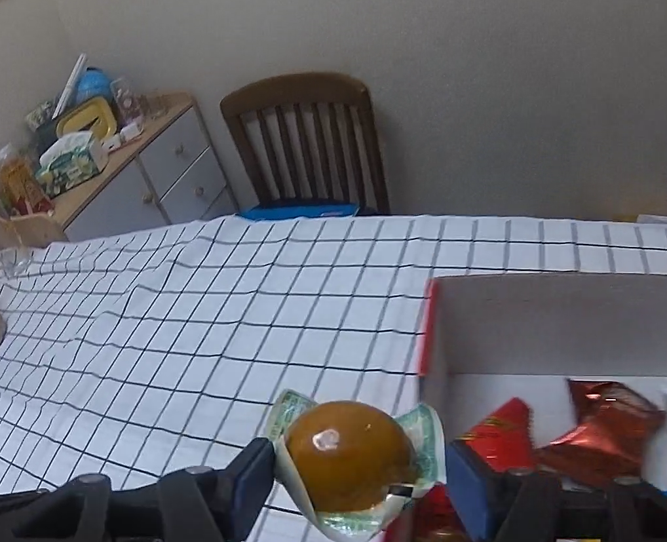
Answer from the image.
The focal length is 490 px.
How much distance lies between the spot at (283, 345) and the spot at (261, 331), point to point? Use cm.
3.6 centimeters
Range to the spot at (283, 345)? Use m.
0.465 meters
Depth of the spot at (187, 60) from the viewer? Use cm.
117.9 centimeters
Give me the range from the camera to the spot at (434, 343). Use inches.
12.3 inches
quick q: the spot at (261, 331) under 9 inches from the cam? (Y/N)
N
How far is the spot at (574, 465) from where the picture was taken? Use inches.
10.0 inches
